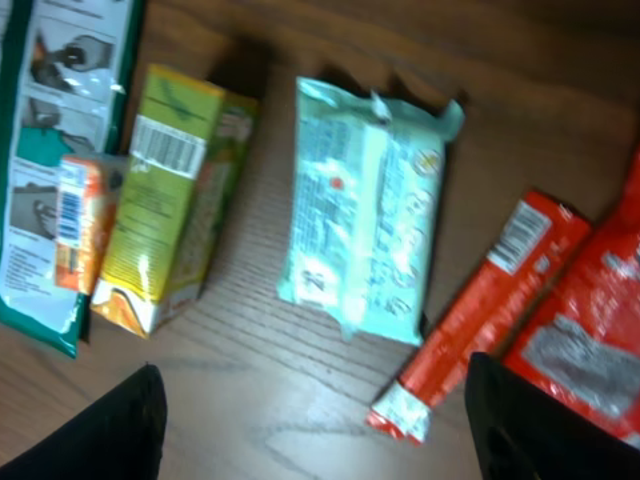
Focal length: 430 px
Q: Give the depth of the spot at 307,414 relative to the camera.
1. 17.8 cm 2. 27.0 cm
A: 2
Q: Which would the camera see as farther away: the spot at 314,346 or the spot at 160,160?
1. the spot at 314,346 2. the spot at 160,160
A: 1
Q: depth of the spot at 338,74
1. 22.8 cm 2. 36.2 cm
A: 1
